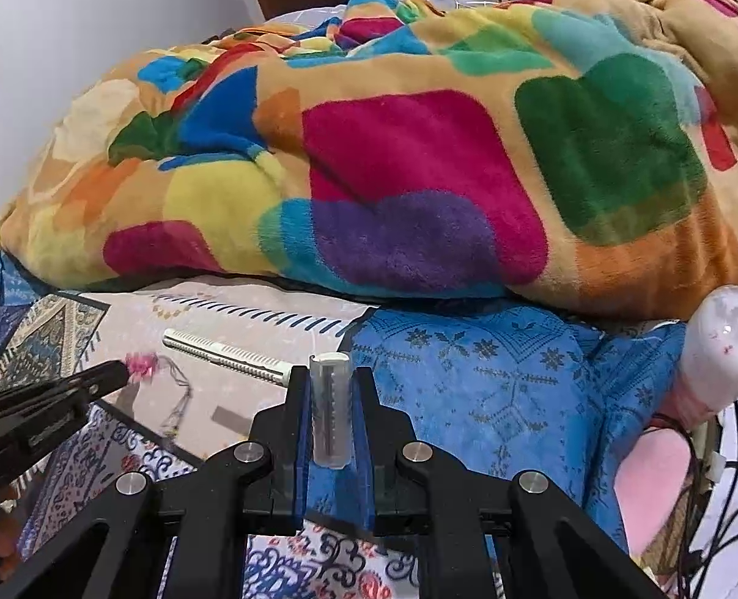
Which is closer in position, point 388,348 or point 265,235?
point 388,348

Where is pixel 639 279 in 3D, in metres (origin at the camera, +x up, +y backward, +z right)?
(0.011, -0.199, 0.177)

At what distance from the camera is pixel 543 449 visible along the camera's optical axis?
0.16 meters

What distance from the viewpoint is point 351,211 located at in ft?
0.81

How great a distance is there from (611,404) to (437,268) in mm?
138

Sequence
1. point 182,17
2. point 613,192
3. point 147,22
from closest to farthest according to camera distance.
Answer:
point 613,192
point 147,22
point 182,17

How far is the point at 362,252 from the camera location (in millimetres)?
245

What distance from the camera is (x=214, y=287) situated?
0.31 meters

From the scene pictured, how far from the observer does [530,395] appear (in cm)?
17.4

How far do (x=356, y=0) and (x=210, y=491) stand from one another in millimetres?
816

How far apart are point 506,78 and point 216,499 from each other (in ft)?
0.94

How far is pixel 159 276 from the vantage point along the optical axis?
1.045 ft

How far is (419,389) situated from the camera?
0.19 m

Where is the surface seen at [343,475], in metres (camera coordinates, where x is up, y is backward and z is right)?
(-0.085, -0.169, -0.010)

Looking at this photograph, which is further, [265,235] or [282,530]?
[265,235]

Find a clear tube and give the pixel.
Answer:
(330, 407)

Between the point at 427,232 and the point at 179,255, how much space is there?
0.703 ft

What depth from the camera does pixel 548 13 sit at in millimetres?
233
